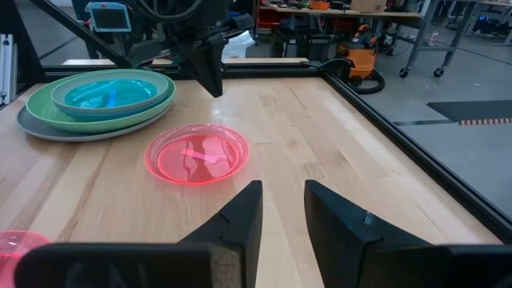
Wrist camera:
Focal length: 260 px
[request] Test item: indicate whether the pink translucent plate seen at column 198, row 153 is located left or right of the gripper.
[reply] left
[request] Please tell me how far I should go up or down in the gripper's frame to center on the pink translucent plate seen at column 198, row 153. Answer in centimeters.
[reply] down 10.0 centimeters
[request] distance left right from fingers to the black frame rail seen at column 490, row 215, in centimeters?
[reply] right 28.1 centimeters
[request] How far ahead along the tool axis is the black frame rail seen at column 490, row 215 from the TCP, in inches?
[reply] approx. 6.9 inches
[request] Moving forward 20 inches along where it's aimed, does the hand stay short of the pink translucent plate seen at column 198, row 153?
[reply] nope
